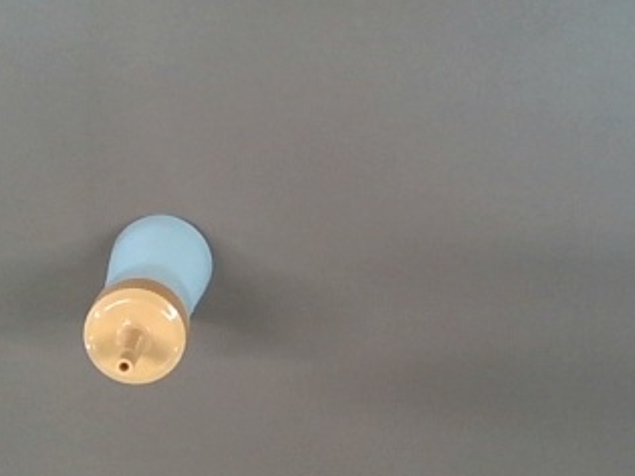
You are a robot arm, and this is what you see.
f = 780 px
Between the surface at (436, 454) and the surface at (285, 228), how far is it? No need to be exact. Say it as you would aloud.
two hundred fifteen millimetres
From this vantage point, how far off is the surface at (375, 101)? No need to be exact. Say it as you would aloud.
five hundred forty millimetres
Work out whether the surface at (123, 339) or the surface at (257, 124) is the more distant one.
the surface at (257, 124)
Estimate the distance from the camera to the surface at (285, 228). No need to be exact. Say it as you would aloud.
five hundred fifty-two millimetres
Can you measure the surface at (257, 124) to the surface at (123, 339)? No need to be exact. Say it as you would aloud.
one hundred ninety-seven millimetres
